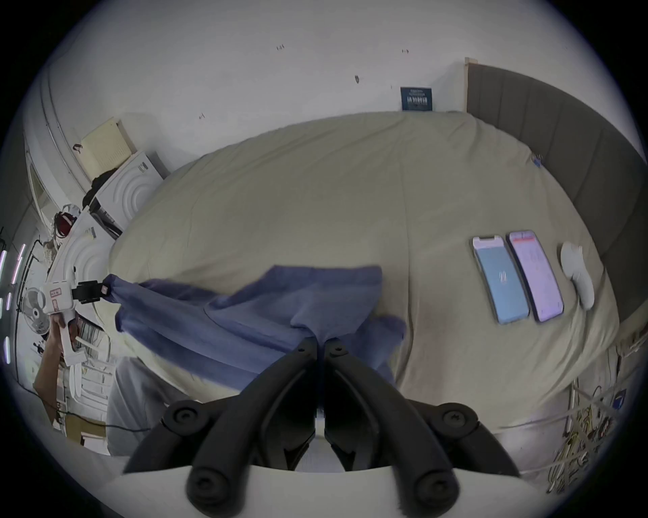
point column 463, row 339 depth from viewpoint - 18.3cm
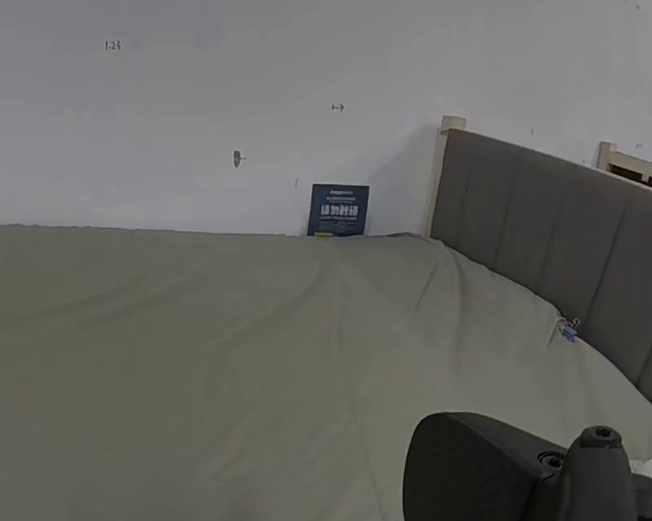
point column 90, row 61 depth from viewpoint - 97.6cm
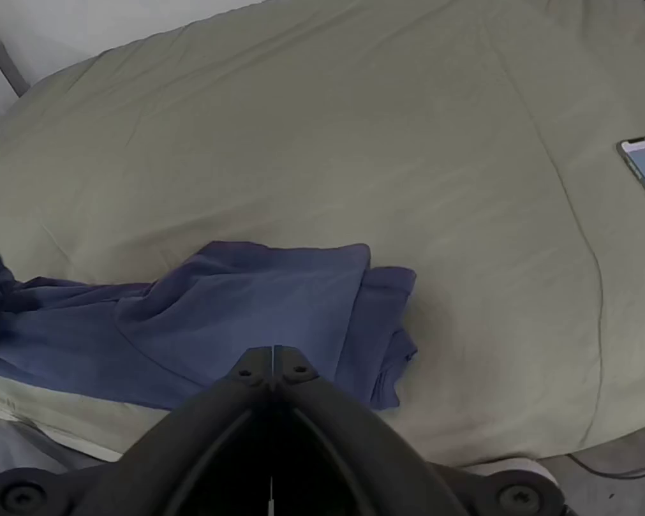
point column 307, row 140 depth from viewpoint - 43.8cm
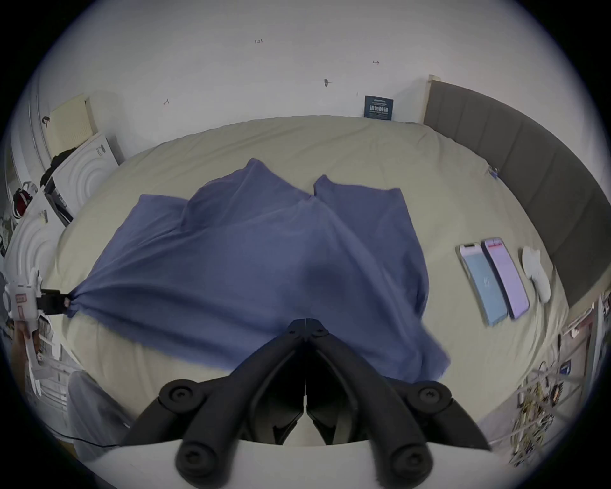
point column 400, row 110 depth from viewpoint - 79.1cm
